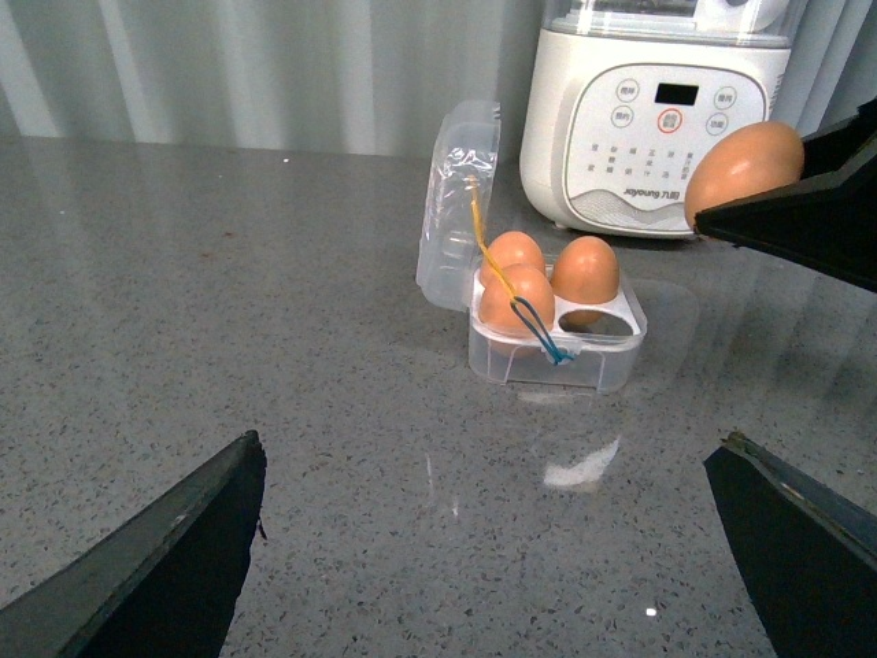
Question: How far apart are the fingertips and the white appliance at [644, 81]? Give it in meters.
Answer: 0.411 meters

